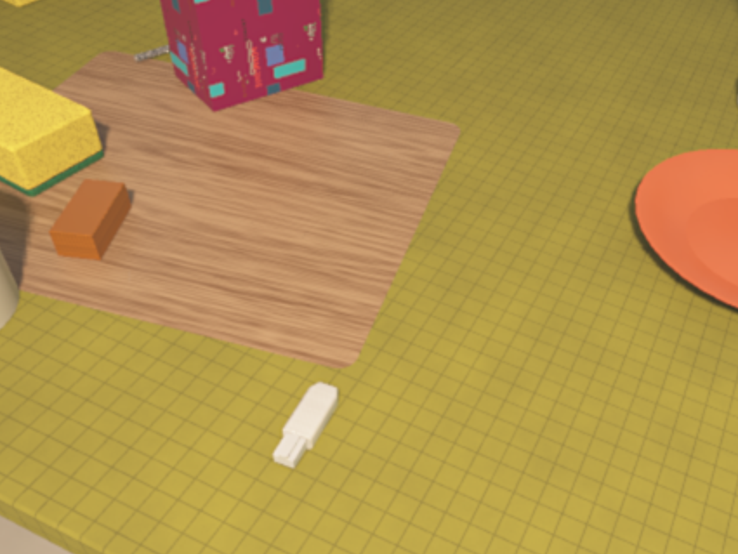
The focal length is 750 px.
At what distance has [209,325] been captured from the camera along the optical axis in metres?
0.477

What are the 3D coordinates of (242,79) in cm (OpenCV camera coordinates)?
(-9.9, -16.0, 65.0)

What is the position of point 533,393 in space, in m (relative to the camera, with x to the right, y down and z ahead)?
(0.100, 0.070, 0.436)

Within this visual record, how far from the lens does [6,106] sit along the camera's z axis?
576 millimetres

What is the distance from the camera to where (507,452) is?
1.331 ft

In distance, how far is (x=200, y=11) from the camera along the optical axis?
597mm

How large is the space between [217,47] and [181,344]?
0.880 feet

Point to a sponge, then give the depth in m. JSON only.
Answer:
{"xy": [13, 129], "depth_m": 0.556}

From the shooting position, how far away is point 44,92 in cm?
59.1

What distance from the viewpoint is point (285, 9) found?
2.088 feet

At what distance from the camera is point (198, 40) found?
2.018ft

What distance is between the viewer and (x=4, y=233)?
0.539 meters
